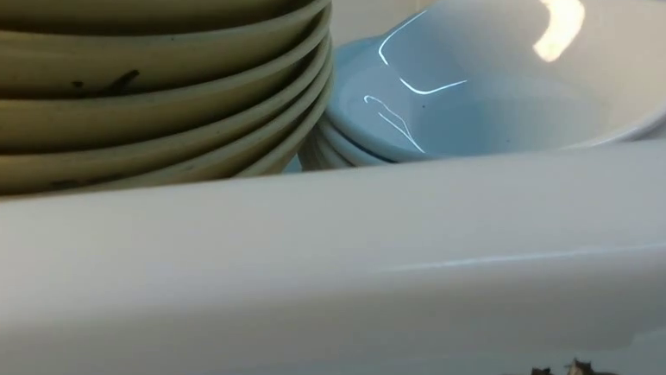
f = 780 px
| 3D dist point [616, 171] to point [93, 203] | 3.5 inches |
| farther from camera (point [616, 171] vs point [86, 144]) | point [86, 144] |
| nearer item, point [572, 316] vs point [235, 143] | point [572, 316] |
| point [431, 148] vs point [93, 203] depth delta | 7.3 inches |
